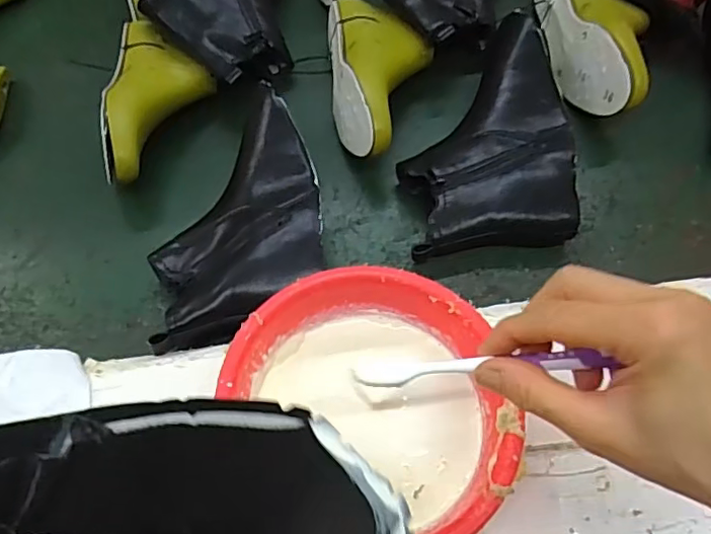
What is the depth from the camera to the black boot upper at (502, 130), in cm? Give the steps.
Edge pixels: (512, 11), (512, 246)
True size across the line of sight: about 23.1 cm
Apparent size = 246 - 11 = 235 px
Focal length: about 580 px
Distance = focal length * true size / apparent size = 580 * 23.1 / 235 = 57.0 cm
